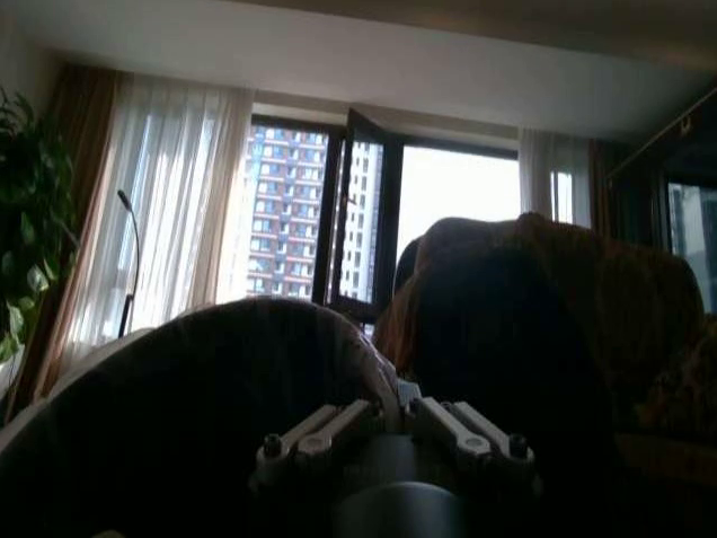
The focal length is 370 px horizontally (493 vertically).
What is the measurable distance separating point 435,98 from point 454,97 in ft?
0.507

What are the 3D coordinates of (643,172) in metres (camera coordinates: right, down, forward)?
(2.114, -0.540, 2.685)

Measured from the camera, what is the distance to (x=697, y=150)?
227.3 cm

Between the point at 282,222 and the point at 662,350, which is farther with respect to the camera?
the point at 282,222

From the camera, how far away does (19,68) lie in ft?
9.398

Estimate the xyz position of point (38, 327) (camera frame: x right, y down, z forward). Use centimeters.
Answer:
(-245.3, 33.8, 280.4)

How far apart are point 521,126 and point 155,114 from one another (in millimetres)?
3289

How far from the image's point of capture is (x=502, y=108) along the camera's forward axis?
2983 millimetres

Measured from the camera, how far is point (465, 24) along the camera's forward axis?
236.0cm

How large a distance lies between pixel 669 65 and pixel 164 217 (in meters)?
3.818

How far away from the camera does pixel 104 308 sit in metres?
2.993

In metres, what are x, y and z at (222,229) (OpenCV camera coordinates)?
(-1.150, -0.249, 3.091)

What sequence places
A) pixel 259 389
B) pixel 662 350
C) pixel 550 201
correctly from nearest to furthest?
1. pixel 259 389
2. pixel 662 350
3. pixel 550 201

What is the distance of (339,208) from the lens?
311.0 centimetres

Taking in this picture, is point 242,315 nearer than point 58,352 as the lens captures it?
Yes

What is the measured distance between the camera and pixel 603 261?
1.140m

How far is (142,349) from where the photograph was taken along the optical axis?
243 millimetres

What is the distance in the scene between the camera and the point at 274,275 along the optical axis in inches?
128.27

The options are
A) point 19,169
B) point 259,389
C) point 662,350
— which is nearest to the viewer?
point 259,389

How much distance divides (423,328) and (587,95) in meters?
2.896

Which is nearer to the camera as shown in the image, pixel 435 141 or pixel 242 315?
pixel 242 315

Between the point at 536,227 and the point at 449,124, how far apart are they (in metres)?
2.305

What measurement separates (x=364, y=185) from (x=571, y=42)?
5.721 feet
